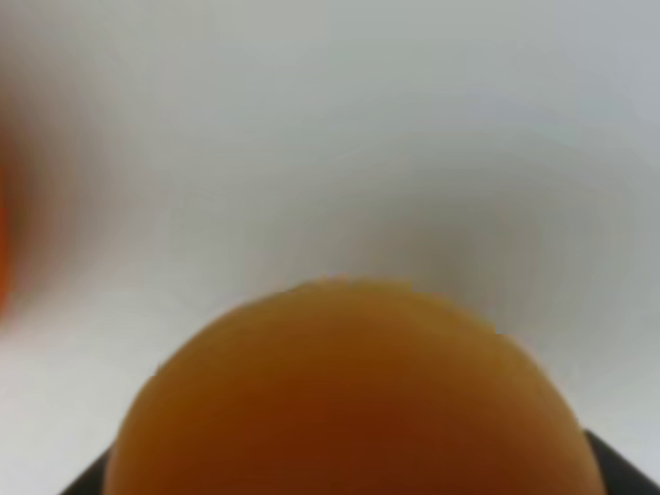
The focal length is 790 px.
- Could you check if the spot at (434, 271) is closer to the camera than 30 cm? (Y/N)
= Y.
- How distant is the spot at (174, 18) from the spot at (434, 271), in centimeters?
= 6.1
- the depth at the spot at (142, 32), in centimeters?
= 13.0
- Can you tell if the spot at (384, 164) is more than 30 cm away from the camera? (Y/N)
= N.
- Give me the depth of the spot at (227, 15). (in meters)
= 0.128
